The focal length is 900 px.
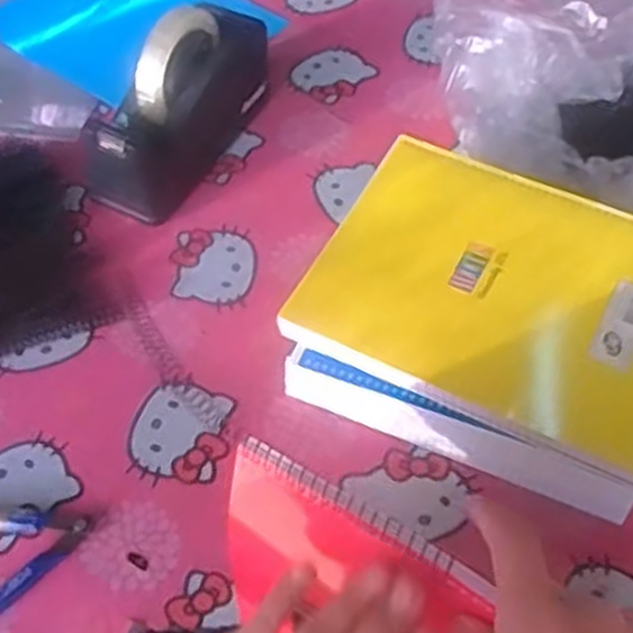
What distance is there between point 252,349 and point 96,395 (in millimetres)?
128

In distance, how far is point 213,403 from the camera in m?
0.692

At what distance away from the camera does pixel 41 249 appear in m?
0.775

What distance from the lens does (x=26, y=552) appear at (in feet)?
2.027

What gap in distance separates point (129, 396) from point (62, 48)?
0.487m

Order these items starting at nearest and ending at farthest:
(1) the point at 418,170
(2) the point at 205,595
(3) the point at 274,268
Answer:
(2) the point at 205,595 < (1) the point at 418,170 < (3) the point at 274,268

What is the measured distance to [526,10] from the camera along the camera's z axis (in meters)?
0.848

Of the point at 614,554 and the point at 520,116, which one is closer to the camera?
the point at 614,554

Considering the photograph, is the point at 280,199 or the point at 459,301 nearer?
the point at 459,301

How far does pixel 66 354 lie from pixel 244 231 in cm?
19.2

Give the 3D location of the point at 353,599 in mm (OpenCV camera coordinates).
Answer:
(16, 127, 412)

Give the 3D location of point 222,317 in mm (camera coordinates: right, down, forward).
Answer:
(-79, 0, 744)

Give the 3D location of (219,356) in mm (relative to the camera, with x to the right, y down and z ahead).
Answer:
(-78, 32, 715)

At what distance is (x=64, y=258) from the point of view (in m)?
0.773

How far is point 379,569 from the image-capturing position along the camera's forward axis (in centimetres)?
40.5

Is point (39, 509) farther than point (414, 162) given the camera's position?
No

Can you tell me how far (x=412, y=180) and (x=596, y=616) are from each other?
1.334 feet

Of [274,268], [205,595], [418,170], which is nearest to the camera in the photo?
[205,595]

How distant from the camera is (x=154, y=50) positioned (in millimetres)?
763

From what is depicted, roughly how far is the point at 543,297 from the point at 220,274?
0.905 feet

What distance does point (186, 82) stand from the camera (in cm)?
78.9

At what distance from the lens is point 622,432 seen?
58.4 cm

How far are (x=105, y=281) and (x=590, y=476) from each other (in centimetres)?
41.1
